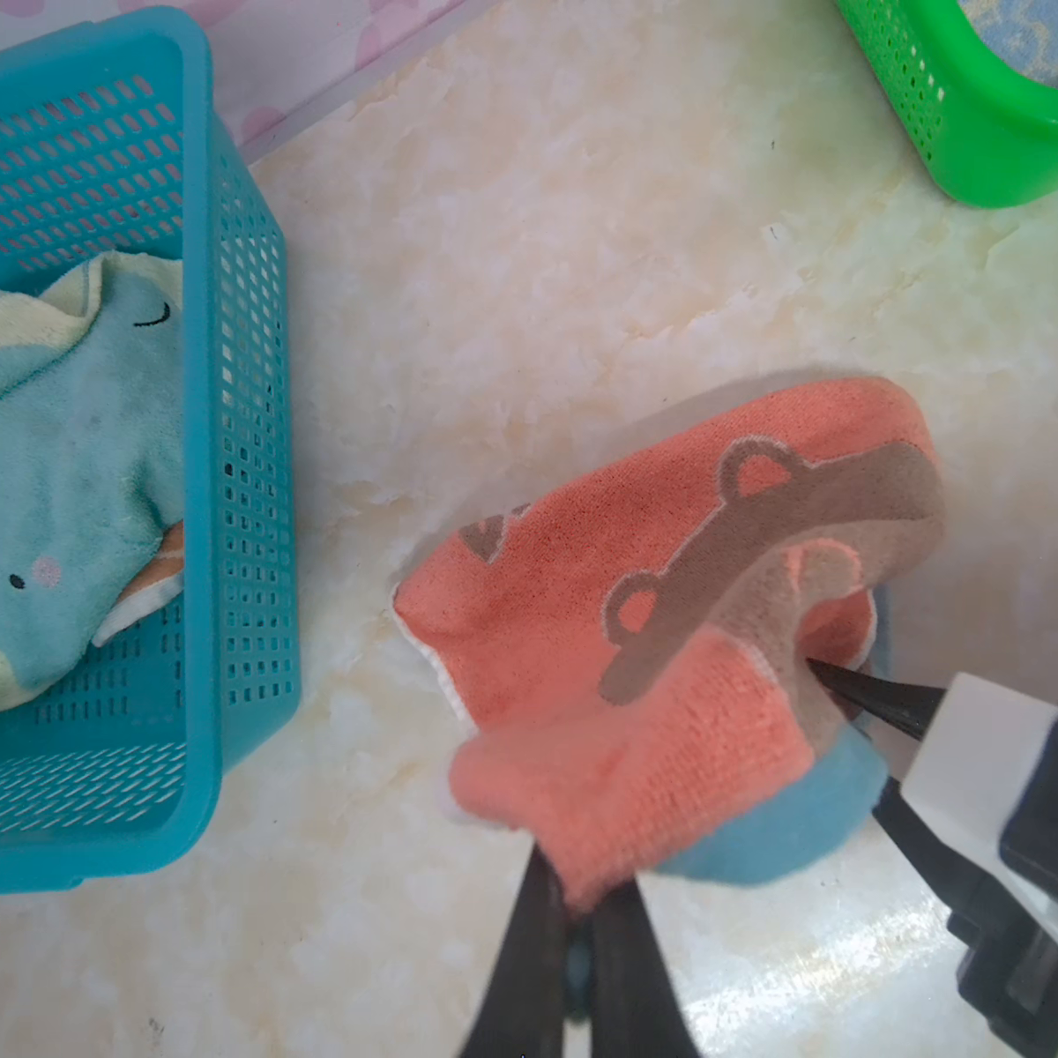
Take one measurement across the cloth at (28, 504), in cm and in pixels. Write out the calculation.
True span ≈ 21.1 cm
Endpoints: (25, 296), (31, 698)
Span in the image = √((31 − 25)² + (698 − 296)²) = 402 px
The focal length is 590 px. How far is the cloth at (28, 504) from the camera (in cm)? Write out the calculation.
Depth = focal length × true span / span in the image = 590 × 21.1 / 402 = 31.0 cm
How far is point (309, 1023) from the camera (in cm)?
30.3
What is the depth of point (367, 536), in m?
0.33
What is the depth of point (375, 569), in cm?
32.9
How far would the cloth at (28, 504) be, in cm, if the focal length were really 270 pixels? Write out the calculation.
Depth = focal length × true span / span in the image = 270 × 21.1 / 402 = 14.2 cm
